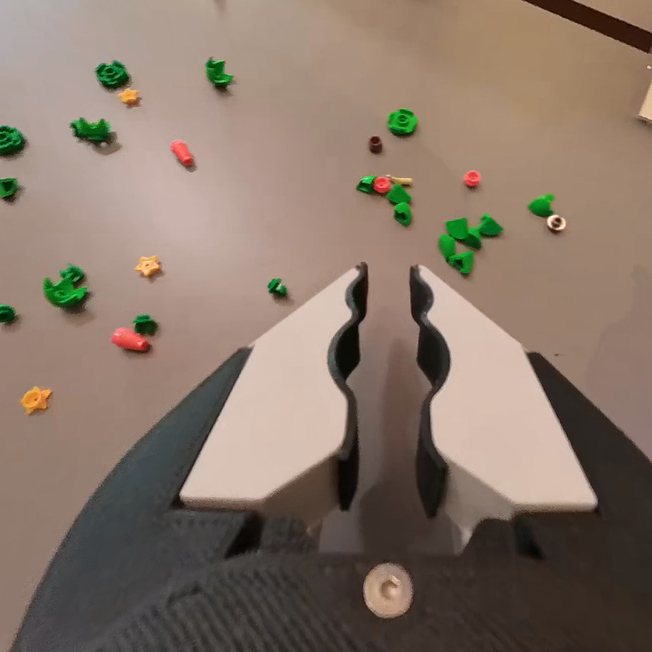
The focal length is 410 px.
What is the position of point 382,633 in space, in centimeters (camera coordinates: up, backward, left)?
(-3.4, -4.8, -0.7)

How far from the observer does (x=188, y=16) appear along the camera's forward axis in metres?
0.260

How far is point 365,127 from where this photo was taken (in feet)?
0.697

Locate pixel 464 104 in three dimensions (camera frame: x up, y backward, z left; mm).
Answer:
(123, -211, -78)

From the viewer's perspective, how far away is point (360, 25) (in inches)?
9.55

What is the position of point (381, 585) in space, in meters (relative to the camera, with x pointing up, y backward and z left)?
(-0.032, -0.053, -0.008)

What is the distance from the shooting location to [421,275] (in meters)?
0.121

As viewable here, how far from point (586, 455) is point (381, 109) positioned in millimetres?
207

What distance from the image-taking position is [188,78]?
0.239 metres

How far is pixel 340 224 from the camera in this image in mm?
192

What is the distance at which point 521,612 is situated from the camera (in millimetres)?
46

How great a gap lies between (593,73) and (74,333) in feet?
0.972

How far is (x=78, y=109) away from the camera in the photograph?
0.782 ft

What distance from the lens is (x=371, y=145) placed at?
0.202 metres
